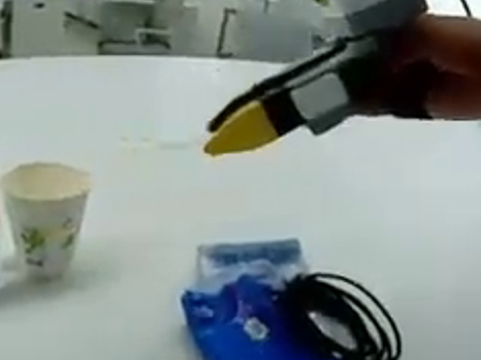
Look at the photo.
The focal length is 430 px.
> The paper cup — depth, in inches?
The estimated depth of the paper cup from the camera is 12.2 inches.
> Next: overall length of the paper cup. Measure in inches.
Judging from the image, the paper cup is about 3.7 inches long.
